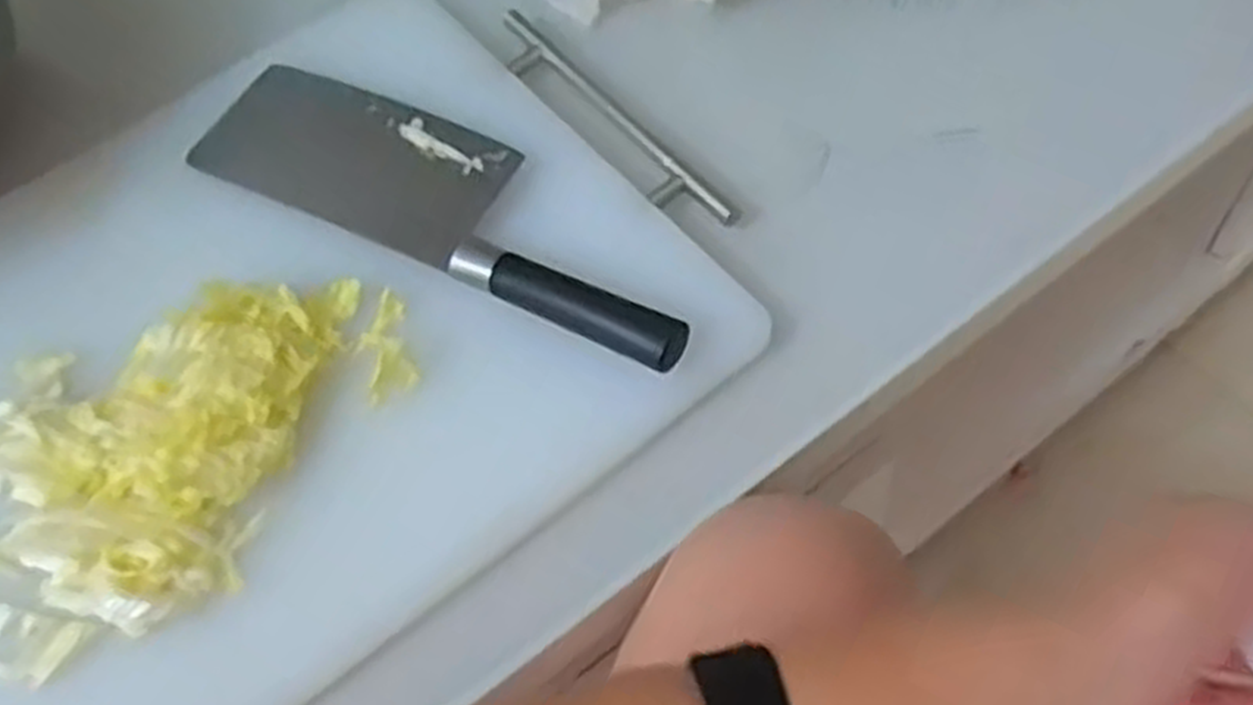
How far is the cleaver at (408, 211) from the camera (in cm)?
53.7
